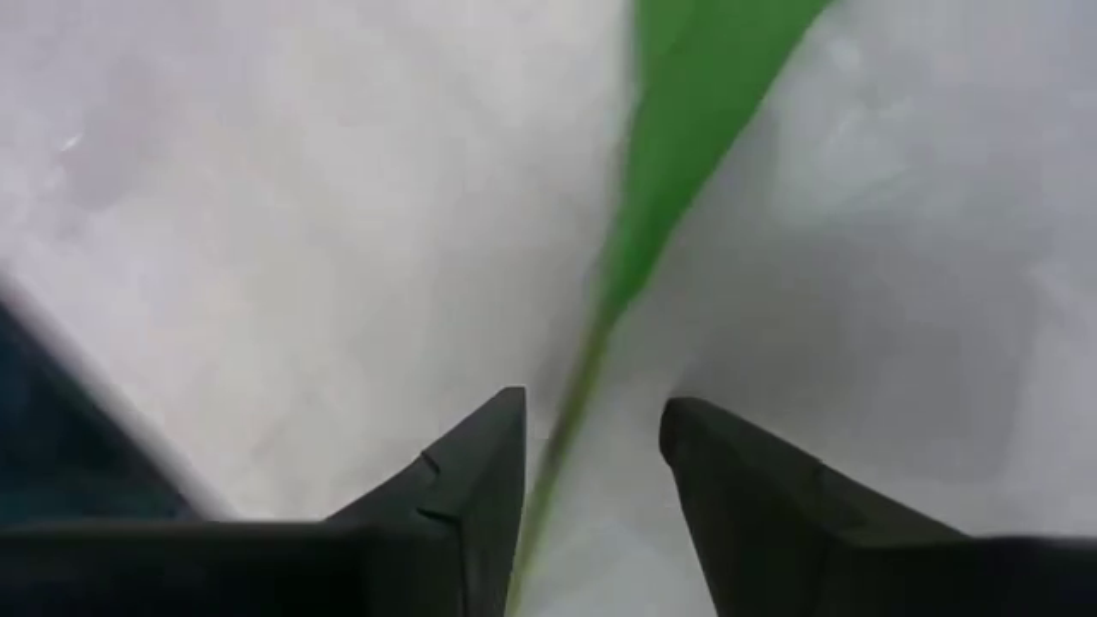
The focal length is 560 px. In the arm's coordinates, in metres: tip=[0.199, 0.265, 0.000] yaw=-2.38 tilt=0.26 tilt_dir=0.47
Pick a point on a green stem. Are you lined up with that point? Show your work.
Green stem: at (592, 352)
Where the gripper would land: (606, 401)
Error right in the image ≈ -0.003 m
Error up in the image ≈ 0.010 m
Image right, in the arm's axes = (cos(yaw), sin(yaw)) = (cos(-2.38), sin(-2.38)) = (-0.724, -0.690)
Image up, in the arm's axes = (-sin(yaw), cos(yaw)) = (0.690, -0.724)
Move = error right * image right + error up * image up = -0.003 * (-0.724, -0.690) + 0.010 * (0.690, -0.724) = (0.009, -0.005) m
New position = tip + move = (0.199, 0.265) + (0.009, -0.005) = (0.208, 0.260) m
Length of the move = sqrt(0.009^2 + (-0.005)^2) = 0.010 m
Lined up (within 0.02 m)? 0.010 < 0.02, so yes
